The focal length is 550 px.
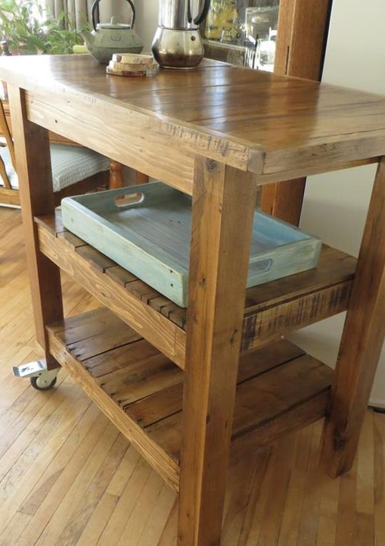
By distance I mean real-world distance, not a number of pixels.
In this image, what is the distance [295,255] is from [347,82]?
511mm

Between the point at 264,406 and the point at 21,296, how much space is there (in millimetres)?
1218

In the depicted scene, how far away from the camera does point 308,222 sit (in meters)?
1.48

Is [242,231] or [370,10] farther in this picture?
[370,10]

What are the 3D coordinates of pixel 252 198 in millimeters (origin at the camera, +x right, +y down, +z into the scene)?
(88, -111, 804)

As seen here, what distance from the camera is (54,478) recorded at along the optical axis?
1353mm

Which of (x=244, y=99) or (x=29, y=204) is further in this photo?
(x=29, y=204)

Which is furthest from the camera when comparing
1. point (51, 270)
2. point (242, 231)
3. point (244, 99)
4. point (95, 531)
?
point (51, 270)

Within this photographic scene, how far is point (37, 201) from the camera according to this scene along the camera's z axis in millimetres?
1394

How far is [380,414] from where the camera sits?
1.59 m

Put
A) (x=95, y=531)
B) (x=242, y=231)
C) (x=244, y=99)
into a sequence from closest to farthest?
(x=242, y=231)
(x=244, y=99)
(x=95, y=531)

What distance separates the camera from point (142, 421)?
1190mm

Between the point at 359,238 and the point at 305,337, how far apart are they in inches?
14.0

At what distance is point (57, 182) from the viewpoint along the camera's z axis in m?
1.92

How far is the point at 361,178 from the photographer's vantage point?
1.37 meters

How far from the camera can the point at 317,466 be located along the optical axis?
1.41 m

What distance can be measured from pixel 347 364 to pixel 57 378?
0.93 metres

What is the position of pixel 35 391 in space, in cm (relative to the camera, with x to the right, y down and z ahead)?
(-47, 36, 164)

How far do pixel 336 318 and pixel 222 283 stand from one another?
0.80 m

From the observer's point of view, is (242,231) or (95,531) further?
(95,531)

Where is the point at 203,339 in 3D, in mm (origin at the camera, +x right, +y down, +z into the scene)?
(19, 109, 898)

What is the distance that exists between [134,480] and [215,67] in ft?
3.49

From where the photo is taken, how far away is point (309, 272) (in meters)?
1.12
